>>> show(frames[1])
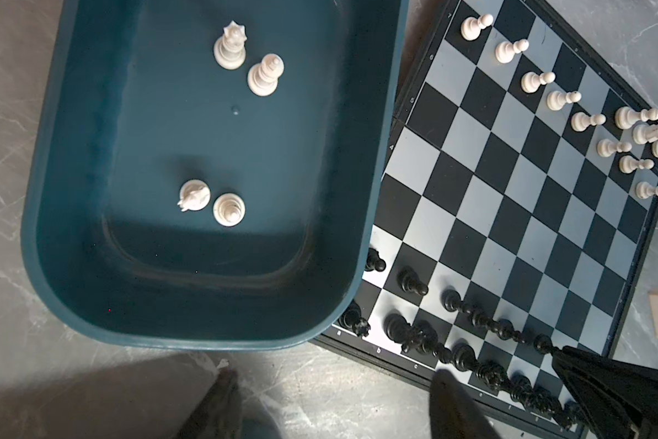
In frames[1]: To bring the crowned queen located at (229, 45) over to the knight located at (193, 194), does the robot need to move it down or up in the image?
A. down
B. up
A
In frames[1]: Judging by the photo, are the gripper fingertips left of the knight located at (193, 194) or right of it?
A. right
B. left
A
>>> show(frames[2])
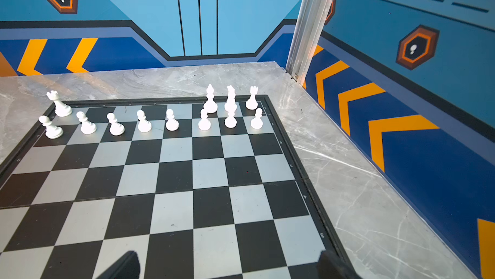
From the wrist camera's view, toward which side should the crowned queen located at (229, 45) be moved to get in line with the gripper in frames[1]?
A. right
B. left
A
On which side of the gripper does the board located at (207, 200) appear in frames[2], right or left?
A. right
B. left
B
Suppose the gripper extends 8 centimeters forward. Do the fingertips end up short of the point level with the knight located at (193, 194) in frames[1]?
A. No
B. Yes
B
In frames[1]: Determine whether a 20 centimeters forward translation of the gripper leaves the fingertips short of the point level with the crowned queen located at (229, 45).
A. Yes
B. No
B
